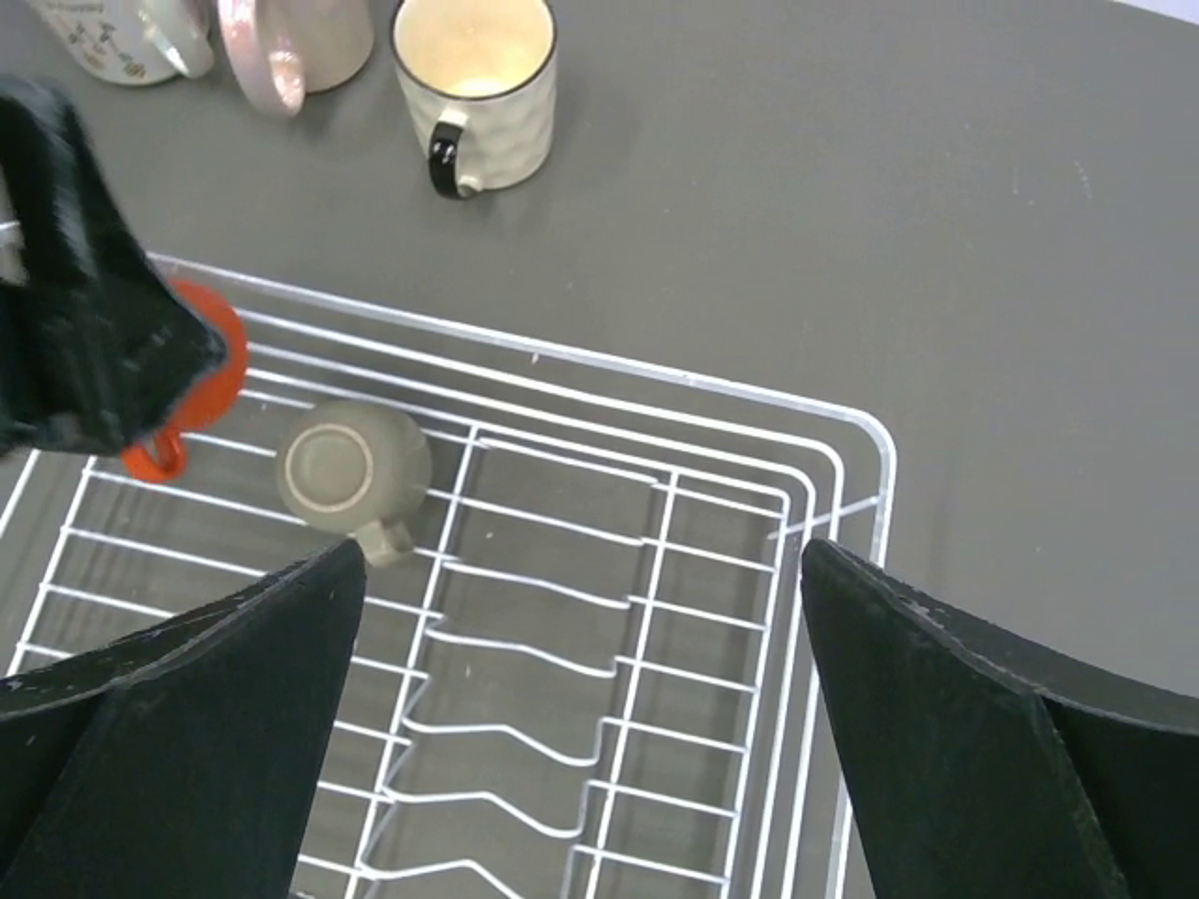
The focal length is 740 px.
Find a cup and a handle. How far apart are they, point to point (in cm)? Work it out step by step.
Cup: pixel (476, 60), depth ≈ 43.3 cm
Handle: pixel (152, 469), depth ≈ 28.7 cm
Gap in the image plane ≈ 26.1 cm
Depth gap = 43.3 - 28.7 = 14.6 cm
Distance = sqrt(gap in the image plane^2 + depth gap^2) = sqrt(26.1^2 + 14.6^2) = 29.9 cm
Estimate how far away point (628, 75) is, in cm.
48.7
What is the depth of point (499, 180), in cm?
44.4
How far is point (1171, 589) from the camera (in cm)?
41.6
